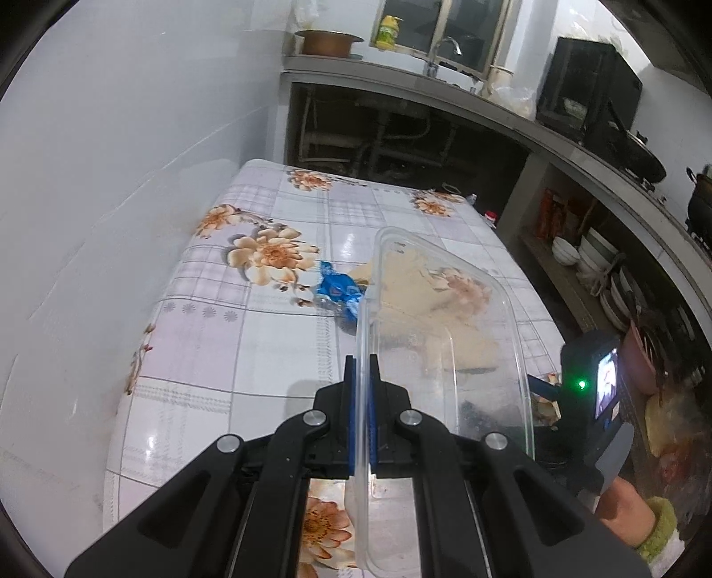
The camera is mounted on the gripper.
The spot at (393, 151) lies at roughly 47.9 in from the camera.
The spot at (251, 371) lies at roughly 9.2 in from the camera.
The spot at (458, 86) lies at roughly 42.0 in from the camera.
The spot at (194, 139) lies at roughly 11.7 in from the camera.
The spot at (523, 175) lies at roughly 34.7 in from the camera.
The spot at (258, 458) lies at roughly 2.6 in from the camera.
